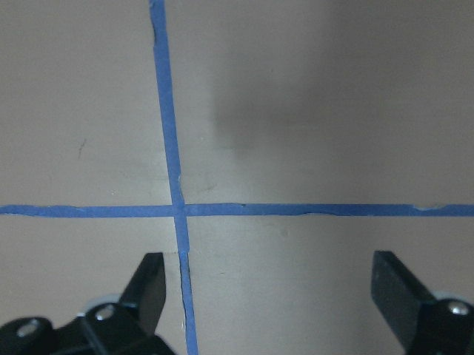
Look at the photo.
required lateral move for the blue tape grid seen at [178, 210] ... Left
